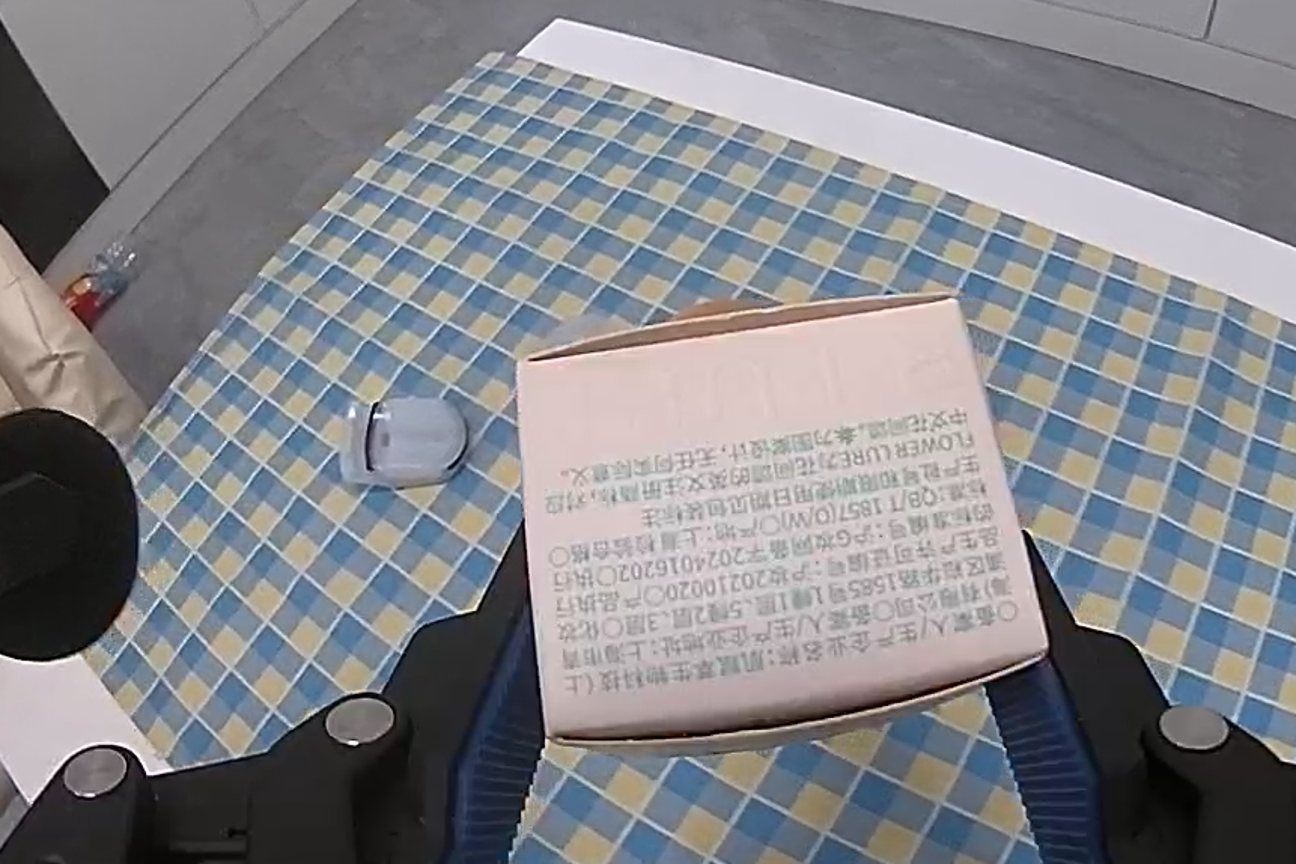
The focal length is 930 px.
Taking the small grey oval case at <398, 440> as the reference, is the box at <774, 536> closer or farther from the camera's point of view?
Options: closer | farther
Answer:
closer
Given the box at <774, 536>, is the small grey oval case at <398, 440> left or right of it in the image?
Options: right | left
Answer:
left
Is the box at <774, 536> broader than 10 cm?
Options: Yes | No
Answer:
No
